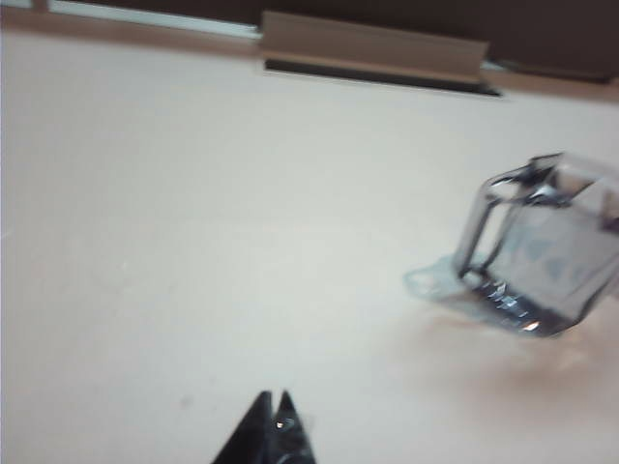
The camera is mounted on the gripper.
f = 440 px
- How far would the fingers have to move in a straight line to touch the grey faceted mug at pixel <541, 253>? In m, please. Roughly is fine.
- About 0.22 m.
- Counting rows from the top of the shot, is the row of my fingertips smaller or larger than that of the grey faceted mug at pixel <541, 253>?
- Larger.
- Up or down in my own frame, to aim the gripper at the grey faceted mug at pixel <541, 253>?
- Down.
